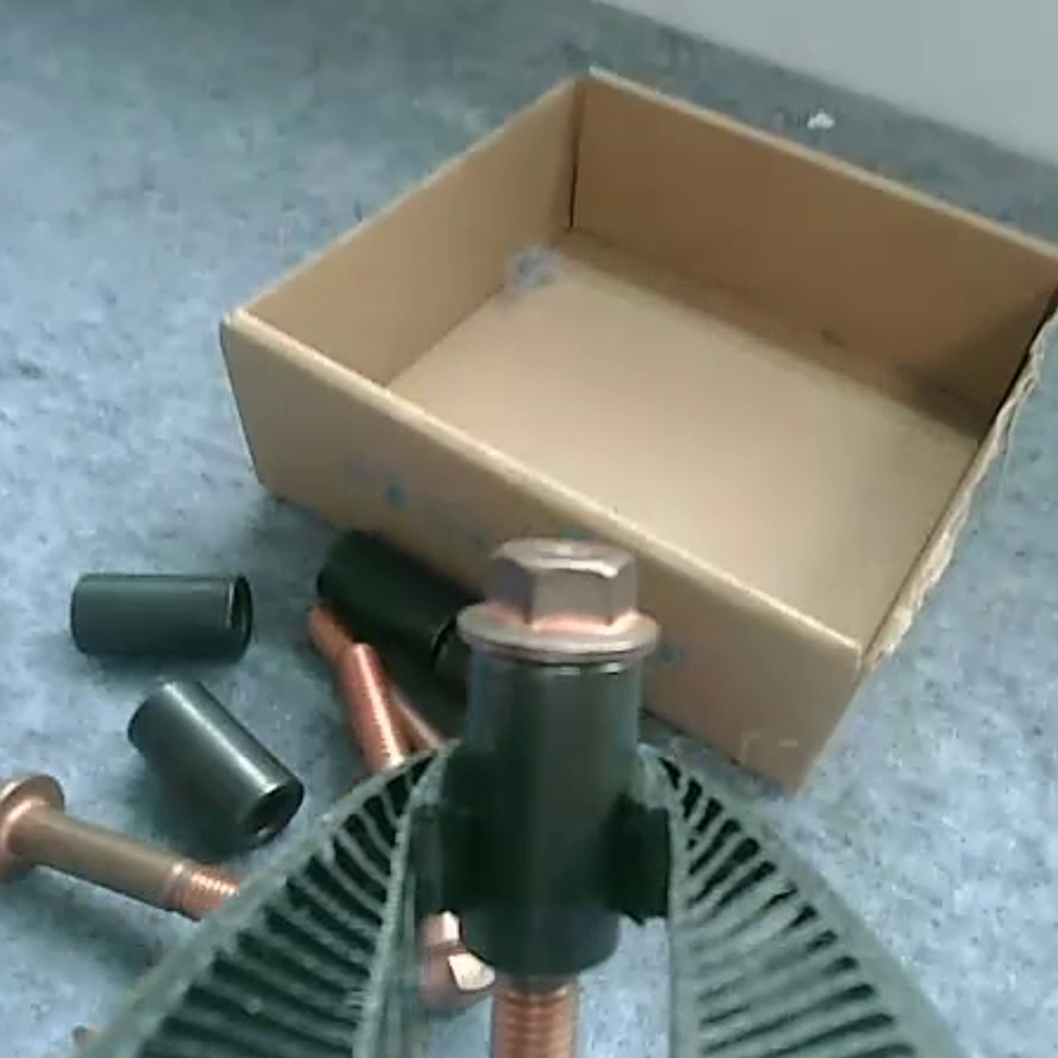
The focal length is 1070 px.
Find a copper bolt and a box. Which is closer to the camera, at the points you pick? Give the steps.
Copper bolt: at (15, 827), depth ≈ 19.9 cm
Box: at (656, 330), depth ≈ 32.1 cm
Comparison: 19.9 < 32.1
Closer: copper bolt
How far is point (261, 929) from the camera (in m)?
0.091
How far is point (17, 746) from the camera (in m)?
0.223
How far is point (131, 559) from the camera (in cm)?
25.5
